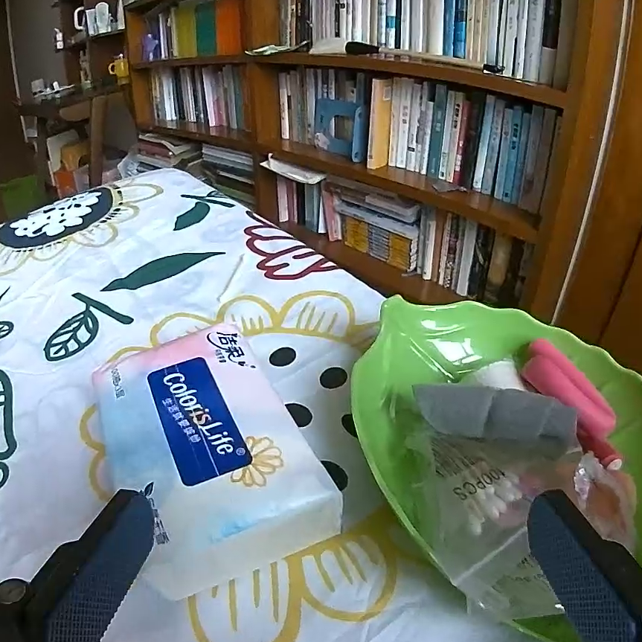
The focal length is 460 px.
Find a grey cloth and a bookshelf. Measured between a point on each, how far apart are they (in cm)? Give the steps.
Grey cloth: at (454, 408), depth ≈ 21.8 cm
Bookshelf: at (557, 227), depth ≈ 71.7 cm
Offset across the image ≈ 40.9 cm
Depth offset = 71.7 - 21.8 = 49.9 cm
Straight-line distance = √(offset across the image² + depth offset²) = √(40.9² + 49.9²) = 64.5 cm
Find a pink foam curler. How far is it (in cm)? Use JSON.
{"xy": [549, 371], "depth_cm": 23.0}
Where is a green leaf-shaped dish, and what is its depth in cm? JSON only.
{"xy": [425, 344], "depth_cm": 27.3}
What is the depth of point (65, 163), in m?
2.176
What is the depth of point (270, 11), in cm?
89.4
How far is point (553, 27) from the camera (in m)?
0.569
